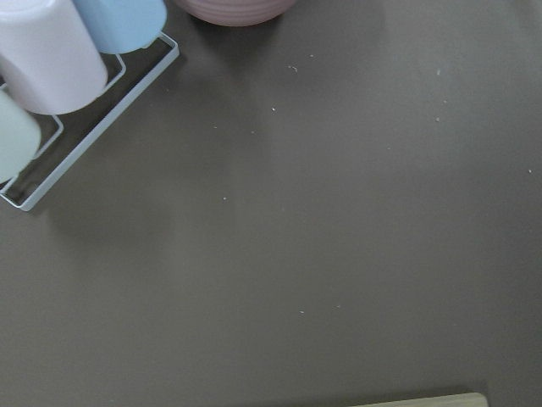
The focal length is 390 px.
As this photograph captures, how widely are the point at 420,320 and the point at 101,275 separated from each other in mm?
303

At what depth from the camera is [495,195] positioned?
416 mm

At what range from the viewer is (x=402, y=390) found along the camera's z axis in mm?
358

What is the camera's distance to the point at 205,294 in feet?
1.20

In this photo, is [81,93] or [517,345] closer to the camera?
[81,93]

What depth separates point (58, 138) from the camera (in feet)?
1.28

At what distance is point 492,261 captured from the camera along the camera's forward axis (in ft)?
1.30

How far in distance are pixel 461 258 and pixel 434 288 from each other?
0.04m

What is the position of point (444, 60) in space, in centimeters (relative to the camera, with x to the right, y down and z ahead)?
(19.9, -16.7, 45.3)

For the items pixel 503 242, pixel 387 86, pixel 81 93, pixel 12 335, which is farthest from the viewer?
pixel 387 86

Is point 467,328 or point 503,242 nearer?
point 467,328

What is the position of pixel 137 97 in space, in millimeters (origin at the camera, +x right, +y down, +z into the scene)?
(-140, -113, 411)

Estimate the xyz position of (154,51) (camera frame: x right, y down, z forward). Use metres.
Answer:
(-0.125, -0.166, 0.422)

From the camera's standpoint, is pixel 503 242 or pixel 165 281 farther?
pixel 503 242

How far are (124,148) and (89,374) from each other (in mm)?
211

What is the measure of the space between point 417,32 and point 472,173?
178 mm

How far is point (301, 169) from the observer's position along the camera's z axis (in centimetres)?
40.5

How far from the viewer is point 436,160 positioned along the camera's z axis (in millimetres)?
420

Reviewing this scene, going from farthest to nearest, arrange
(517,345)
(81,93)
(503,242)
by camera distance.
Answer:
(503,242)
(517,345)
(81,93)

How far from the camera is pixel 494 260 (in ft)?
1.30

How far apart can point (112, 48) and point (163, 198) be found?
140mm

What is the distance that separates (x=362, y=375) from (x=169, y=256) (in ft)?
0.68

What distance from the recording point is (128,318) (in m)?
0.35
